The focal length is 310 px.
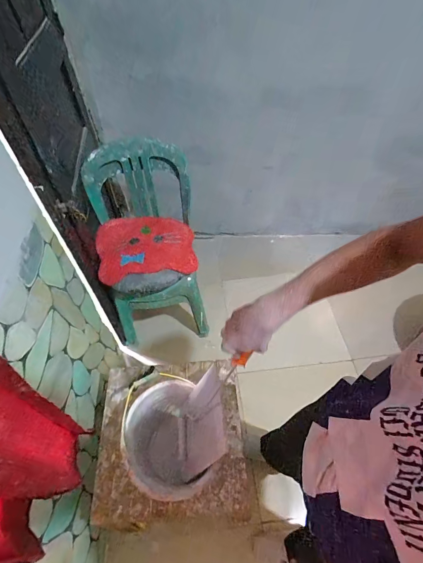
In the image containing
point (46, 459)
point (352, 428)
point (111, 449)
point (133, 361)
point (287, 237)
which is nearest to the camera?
point (352, 428)

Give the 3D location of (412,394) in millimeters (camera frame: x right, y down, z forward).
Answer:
(221, 124, 337)

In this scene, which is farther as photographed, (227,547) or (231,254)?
(231,254)

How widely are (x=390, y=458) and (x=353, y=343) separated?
1270mm

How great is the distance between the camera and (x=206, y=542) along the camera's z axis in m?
1.123

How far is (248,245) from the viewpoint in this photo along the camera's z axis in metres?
1.984

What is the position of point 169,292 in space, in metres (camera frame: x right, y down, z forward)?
(-0.176, 0.046, 1.280)

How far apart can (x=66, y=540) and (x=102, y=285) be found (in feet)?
2.584

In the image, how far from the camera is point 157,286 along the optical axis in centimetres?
119.1

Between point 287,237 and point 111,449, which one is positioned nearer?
point 111,449

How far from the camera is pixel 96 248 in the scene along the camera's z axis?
1231mm

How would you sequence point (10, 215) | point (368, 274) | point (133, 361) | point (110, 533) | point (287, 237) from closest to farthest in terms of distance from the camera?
point (368, 274) → point (10, 215) → point (110, 533) → point (133, 361) → point (287, 237)

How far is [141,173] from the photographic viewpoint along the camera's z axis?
123.6cm

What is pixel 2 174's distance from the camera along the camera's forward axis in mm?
771

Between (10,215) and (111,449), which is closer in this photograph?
(10,215)

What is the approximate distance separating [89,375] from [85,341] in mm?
124

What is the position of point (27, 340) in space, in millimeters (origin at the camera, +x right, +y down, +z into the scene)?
(-457, 148, 767)

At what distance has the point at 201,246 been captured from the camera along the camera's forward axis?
6.488 feet

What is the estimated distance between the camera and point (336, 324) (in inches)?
59.55

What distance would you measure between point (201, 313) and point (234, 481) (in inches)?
29.14

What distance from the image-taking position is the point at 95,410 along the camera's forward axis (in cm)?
115.0

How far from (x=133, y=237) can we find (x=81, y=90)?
0.705m

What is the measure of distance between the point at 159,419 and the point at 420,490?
85.5 centimetres
